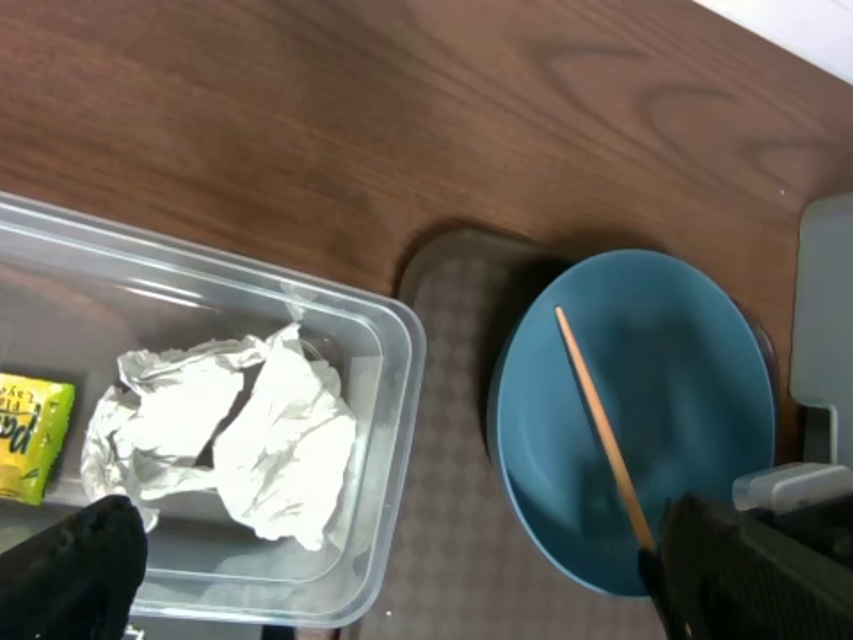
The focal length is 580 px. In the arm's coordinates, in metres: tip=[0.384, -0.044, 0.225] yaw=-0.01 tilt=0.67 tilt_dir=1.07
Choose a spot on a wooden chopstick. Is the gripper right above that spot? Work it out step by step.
Wooden chopstick: at (626, 486)
Spot straight below the gripper: (253, 437)
Offset right in the image ≈ 0.227 m
Offset up in the image ≈ -0.034 m
Image right, in the arm's axes = (cos(yaw), sin(yaw)) = (cos(-0.01), sin(-0.01)) = (1.000, -0.010)
Image up, in the arm's axes = (-sin(yaw), cos(yaw)) = (0.010, 1.000)
Move = offset right × image right + offset up × image up = 0.227 × (1.000, -0.010) + (-0.034) × (0.010, 1.000) = (0.227, -0.036) m
New position = tip + move = (0.384, -0.044) + (0.227, -0.036) = (0.611, -0.080) m
Length of the move = √(0.227² + (-0.036)²) = 0.230 m
Lined up (within 0.02 m)? 0.230 ≥ 0.02, so no
